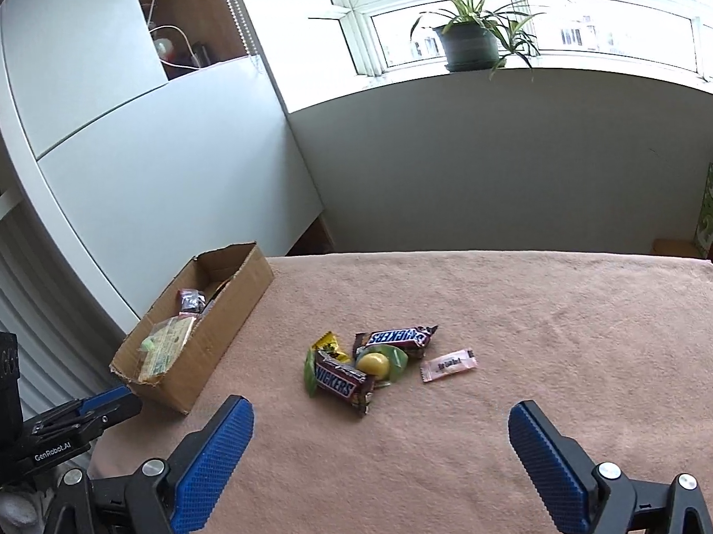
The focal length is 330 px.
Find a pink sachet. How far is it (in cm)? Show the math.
Position in the image: (460, 360)
Edges: (421, 373), (474, 357)
Span in the image = √((474 − 421)² + (373 − 357)²) = 55 px
Actual span ≈ 5.0 cm
Depth = focal length × actual span / span in the image = 330 × 5.0 / 55 = 30.0 cm
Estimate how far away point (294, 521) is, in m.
0.211
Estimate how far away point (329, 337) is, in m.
0.342
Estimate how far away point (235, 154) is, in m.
0.619
